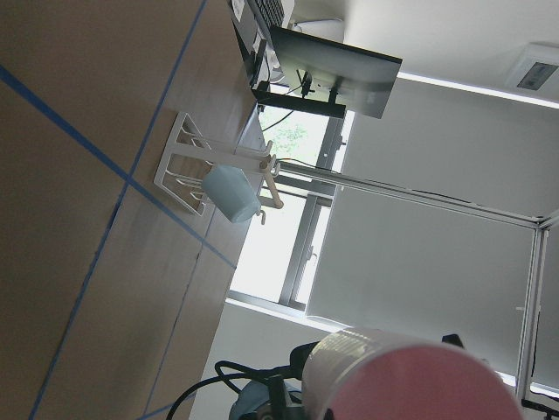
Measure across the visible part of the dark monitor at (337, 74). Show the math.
Physical size ≈ 31.2 cm
Endpoints: (278, 59), (391, 89)
Apparent size = √((391 − 278)² + (89 − 59)²) = 117 px
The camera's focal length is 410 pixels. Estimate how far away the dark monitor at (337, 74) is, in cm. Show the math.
Distance = focal length × physical size ÷ apparent size = 410 × 31.2 ÷ 117 = 109.3 cm
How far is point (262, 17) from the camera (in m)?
1.23
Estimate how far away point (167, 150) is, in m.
0.66
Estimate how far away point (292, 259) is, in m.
2.73
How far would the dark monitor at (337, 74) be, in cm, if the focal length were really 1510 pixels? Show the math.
Distance = focal length × physical size ÷ apparent size = 1510 × 31.2 ÷ 117 = 402.7 cm
